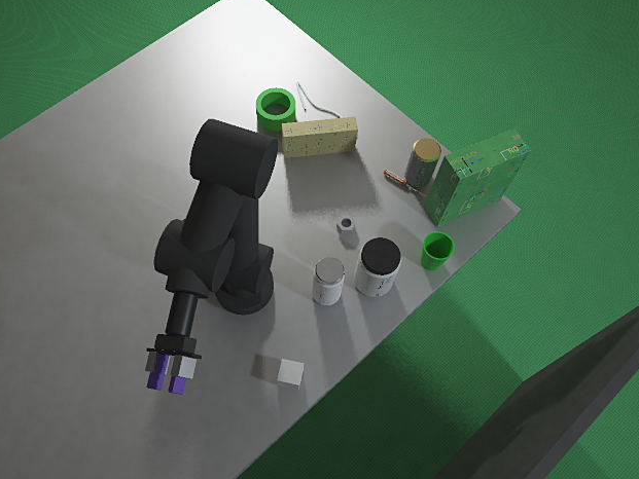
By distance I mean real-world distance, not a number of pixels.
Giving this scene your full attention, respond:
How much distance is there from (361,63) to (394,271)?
1.655 m

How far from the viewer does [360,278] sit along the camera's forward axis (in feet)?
4.399

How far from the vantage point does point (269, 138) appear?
3.121 feet

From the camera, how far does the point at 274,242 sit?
1.446 meters

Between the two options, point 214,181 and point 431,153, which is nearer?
point 214,181

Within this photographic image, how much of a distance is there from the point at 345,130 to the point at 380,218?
0.754 ft

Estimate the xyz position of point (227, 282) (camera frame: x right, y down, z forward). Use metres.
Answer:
(-0.186, 0.087, 1.240)

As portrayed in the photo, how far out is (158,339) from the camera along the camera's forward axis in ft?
3.467

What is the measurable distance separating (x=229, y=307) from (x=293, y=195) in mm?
334

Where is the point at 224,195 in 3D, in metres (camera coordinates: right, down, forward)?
(-0.152, -0.070, 0.974)

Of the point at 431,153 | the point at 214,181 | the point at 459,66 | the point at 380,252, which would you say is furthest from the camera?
the point at 459,66

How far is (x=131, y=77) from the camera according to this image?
64.62 inches

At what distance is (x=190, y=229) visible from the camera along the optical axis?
1.022m

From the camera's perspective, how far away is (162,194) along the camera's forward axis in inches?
58.57

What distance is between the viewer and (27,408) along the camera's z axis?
125.3 centimetres

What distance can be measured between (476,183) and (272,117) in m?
0.534

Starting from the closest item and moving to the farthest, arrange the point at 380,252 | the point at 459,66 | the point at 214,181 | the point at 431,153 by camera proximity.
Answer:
the point at 214,181 → the point at 380,252 → the point at 431,153 → the point at 459,66

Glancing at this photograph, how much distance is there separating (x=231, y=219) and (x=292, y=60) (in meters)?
0.820

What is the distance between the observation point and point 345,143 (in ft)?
5.016

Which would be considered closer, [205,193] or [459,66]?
[205,193]

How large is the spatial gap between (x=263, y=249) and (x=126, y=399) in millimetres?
434

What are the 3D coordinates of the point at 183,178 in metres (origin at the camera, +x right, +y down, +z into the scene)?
(-0.339, -0.153, 1.511)
